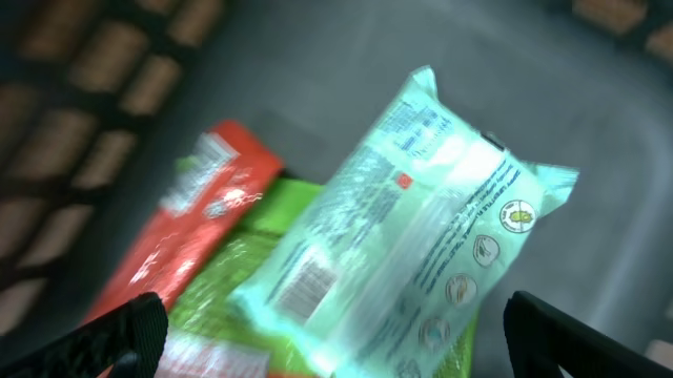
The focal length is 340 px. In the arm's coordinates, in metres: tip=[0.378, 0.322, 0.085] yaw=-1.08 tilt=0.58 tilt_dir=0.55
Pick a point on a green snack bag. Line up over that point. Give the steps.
Green snack bag: at (398, 248)
Spot straight below the gripper: (339, 288)
Gap right in the image ≈ 0.023 m
Gap up in the image ≈ 0.015 m
Image right, in the arm's axes = (cos(yaw), sin(yaw)) = (cos(-1.08), sin(-1.08)) = (0.471, -0.882)
Image up, in the arm's axes = (-sin(yaw), cos(yaw)) = (0.882, 0.471)
Move = gap right × image right + gap up × image up = 0.023 × (0.471, -0.882) + 0.015 × (0.882, 0.471) = (0.024, -0.013) m
Target = tip + move = (0.378, 0.322) + (0.024, -0.013) = (0.402, 0.309) m
Distance to move = √(0.024² + (-0.013)²) = 0.027 m
Lined up to begin with (within 0.02 m)? 0.027 ≥ 0.02, so no
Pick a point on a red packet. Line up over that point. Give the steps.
Red packet: at (216, 190)
Spot straight below the gripper: (339, 288)
Gap right in the image ≈ -0.050 m
Gap up in the image ≈ 0.038 m
Image right, in the arm's axes = (cos(yaw), sin(yaw)) = (cos(-1.08), sin(-1.08)) = (0.471, -0.882)
Image up, in the arm's axes = (-sin(yaw), cos(yaw)) = (0.882, 0.471)
Move = gap right × image right + gap up × image up = -0.050 × (0.471, -0.882) + 0.038 × (0.882, 0.471) = (0.010, 0.062) m
Target = tip + move = (0.378, 0.322) + (0.010, 0.062) = (0.388, 0.384) m
Distance to move = √(0.010² + 0.062²) = 0.063 m
Lined up to begin with (within 0.02 m)? 0.063 ≥ 0.02, so no
